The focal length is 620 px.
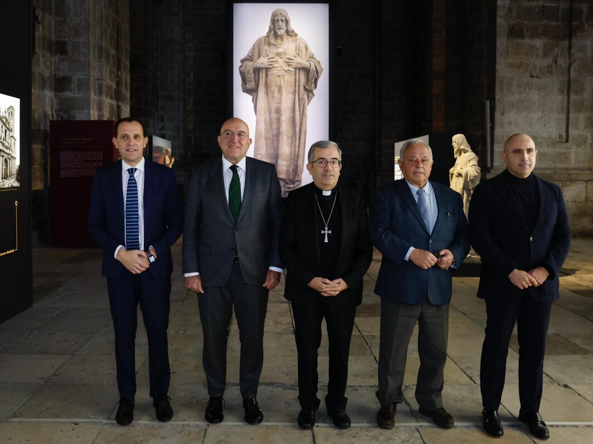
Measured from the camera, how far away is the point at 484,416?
3005 mm

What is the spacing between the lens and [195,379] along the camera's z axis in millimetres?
3719

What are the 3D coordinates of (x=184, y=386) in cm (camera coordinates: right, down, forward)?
(-65, 96, 361)

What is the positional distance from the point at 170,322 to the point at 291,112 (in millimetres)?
6752

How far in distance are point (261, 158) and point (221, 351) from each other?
833 cm

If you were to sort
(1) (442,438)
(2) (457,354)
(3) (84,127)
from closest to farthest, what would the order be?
(1) (442,438) → (2) (457,354) → (3) (84,127)

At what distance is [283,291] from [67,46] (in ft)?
20.8

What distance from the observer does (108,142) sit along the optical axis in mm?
9634

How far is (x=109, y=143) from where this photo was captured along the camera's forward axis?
9.63 m

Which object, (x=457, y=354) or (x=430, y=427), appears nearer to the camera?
(x=430, y=427)

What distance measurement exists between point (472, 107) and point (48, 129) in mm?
7782

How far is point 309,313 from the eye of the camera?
303 cm

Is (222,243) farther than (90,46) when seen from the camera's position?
No

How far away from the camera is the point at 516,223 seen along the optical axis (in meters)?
2.91

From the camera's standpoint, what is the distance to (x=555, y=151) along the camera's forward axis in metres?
11.2

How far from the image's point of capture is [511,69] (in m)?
11.1

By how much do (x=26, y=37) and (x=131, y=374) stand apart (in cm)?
371

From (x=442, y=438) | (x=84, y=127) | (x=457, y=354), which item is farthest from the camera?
(x=84, y=127)

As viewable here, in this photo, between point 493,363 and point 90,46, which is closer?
point 493,363

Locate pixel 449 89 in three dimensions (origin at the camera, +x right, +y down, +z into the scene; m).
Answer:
(3.41, -2.96, 13.67)

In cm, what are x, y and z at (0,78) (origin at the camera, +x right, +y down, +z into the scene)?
(-237, -115, 501)

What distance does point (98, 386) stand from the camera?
3.59 m

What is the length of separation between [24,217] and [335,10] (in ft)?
24.6
